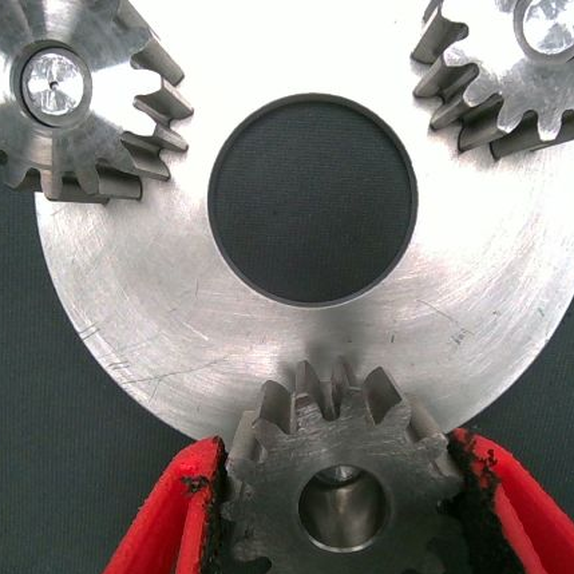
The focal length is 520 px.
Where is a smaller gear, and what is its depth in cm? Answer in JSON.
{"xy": [304, 515], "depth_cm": 8.9}
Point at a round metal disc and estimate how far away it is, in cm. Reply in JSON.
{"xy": [476, 295], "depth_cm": 12.8}
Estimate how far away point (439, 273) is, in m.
0.127
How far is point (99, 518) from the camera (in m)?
0.149
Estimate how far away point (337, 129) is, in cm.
12.5
